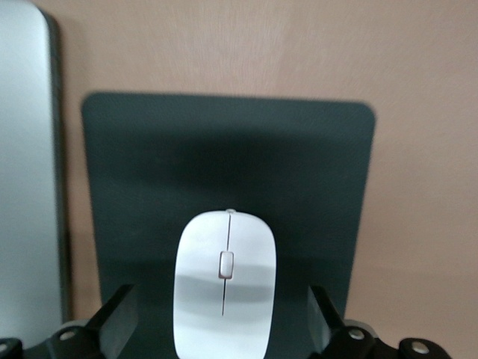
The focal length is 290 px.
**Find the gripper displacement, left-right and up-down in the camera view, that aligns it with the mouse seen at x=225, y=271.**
0.0 inches to the right; 0.5 inches up.

